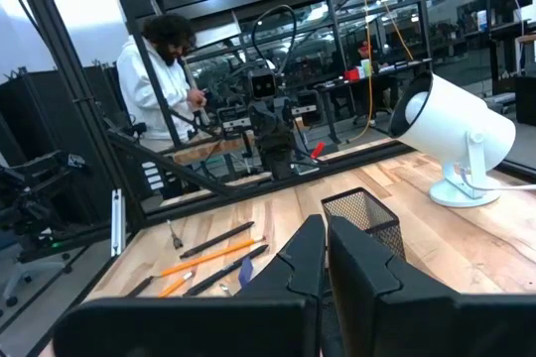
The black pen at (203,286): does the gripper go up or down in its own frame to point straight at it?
down

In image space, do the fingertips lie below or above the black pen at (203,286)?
above

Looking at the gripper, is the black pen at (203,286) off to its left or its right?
left

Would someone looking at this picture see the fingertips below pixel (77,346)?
no

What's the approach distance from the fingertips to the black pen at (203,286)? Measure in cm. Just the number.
27.7

